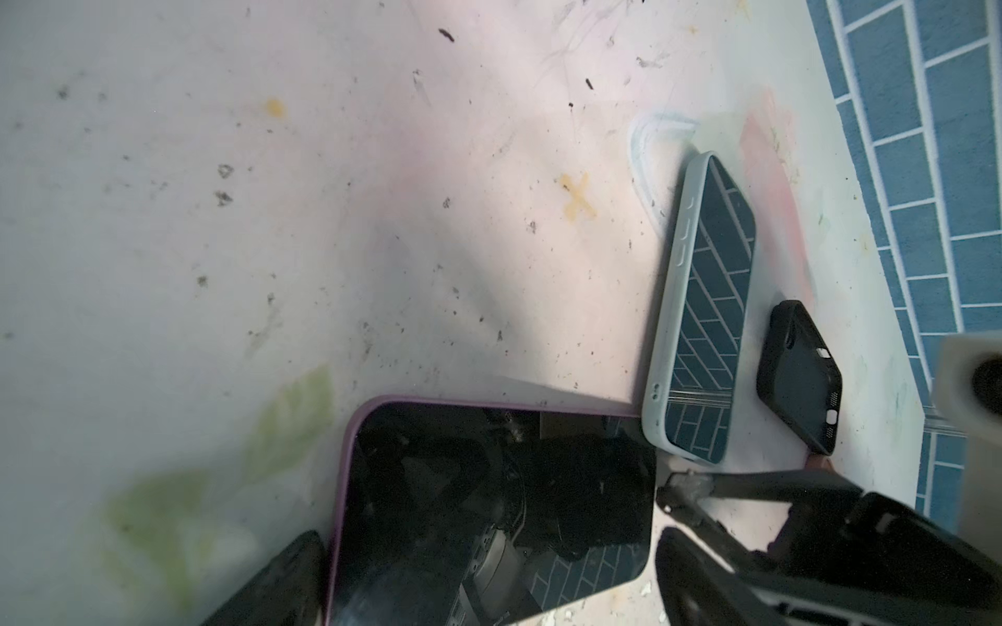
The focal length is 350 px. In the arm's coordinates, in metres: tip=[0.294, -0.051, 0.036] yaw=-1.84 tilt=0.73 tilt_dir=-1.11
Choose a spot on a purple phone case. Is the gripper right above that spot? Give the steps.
Purple phone case: at (377, 400)
Where the gripper would land: (444, 512)
Offset right in the picture ≈ -0.020 m
Offset up in the picture ≈ 0.034 m
Picture right, in the arm's axes = (cos(yaw), sin(yaw)) = (cos(-1.84), sin(-1.84)) = (-0.266, -0.964)
Picture up, in the arm's axes = (-sin(yaw), cos(yaw)) = (0.964, -0.266)
Move = offset right · picture right + offset up · picture up = -0.020 · (-0.266, -0.964) + 0.034 · (0.964, -0.266) = (0.038, 0.010) m
Target = tip + move = (0.294, -0.051) + (0.038, 0.010) = (0.332, -0.041) m
Distance to move = √(0.038² + 0.010²) = 0.039 m
Lined up (within 0.02 m)? 0.039 ≥ 0.02, so no
